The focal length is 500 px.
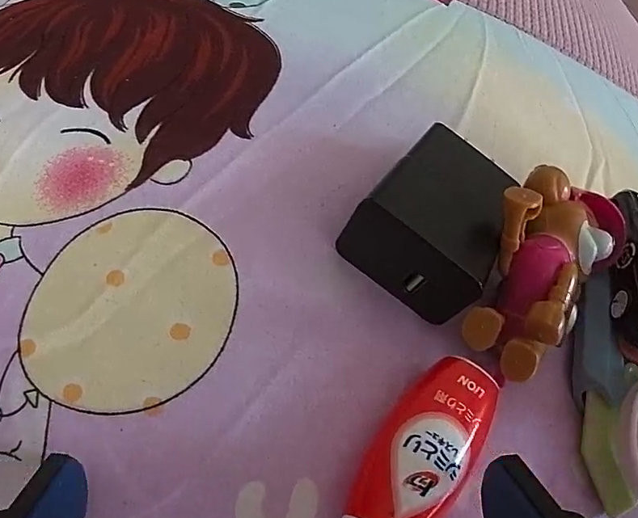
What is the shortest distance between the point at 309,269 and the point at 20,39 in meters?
0.158

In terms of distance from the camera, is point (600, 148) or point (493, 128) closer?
point (493, 128)

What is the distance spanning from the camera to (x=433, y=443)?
0.113 m

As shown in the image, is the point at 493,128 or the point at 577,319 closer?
the point at 577,319

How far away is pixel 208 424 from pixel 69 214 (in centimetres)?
7.8

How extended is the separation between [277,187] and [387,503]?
101 millimetres

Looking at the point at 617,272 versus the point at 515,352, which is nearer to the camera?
the point at 515,352

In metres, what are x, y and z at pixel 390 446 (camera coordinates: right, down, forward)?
(0.018, 0.045, 0.115)

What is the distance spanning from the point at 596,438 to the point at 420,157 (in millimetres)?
105

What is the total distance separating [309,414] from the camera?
5.03 inches

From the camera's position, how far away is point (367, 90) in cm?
19.5

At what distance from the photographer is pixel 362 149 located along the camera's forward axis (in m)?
0.177

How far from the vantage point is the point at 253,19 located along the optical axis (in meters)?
0.204

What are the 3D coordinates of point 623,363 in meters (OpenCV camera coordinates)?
(0.104, 0.031, 0.142)

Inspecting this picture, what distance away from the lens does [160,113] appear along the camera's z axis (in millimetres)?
163

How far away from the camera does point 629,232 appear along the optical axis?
0.507 ft

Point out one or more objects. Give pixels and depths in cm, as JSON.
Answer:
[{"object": "black charger", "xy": [425, 227], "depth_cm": 13.2}, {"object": "printed blanket", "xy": [138, 154], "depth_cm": 15.3}, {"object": "red bottle", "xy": [417, 469], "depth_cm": 10.9}]

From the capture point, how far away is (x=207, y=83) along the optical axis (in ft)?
0.575
